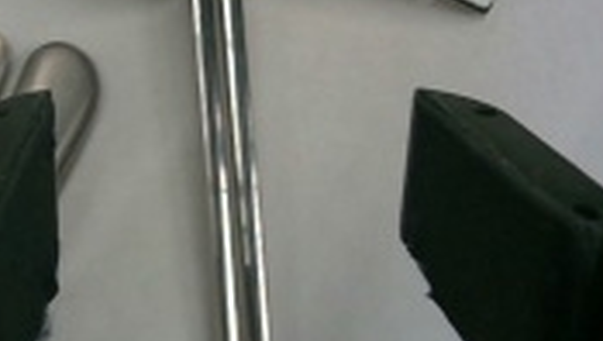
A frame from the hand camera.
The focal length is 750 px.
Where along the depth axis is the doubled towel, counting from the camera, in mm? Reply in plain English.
I don't see the doubled towel anywhere in the frame.
Give me the depth of the metal chopsticks. Measure in mm. Reply in plain English.
In this image, the depth of the metal chopsticks is roughly 177 mm.
Estimate the camera's range to the point at (63,198). Measure in mm. Reply in plain English.
The image puts the point at (63,198) at a depth of 160 mm.
For this image, is the point at (439,46) less than 100 mm away from the camera?
nope
